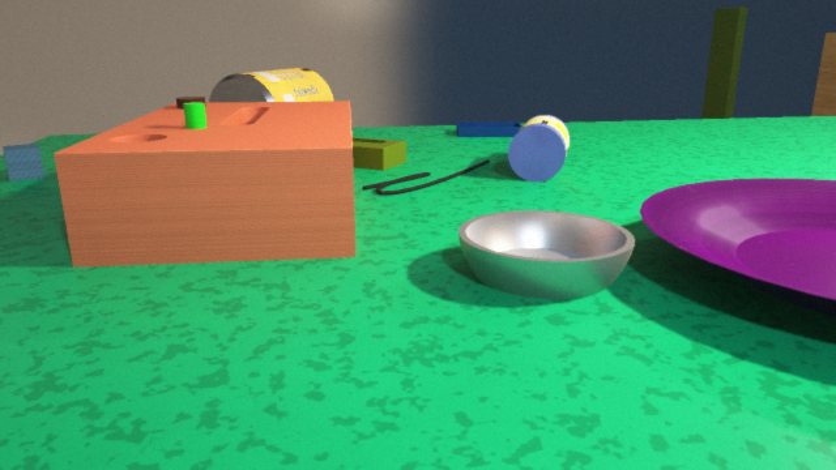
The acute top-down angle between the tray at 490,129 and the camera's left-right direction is 1°.
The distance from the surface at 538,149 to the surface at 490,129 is 223 millimeters.
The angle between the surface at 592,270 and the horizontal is 75°.
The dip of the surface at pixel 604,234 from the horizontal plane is 75°.
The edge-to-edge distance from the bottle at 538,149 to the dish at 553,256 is 155 millimeters.
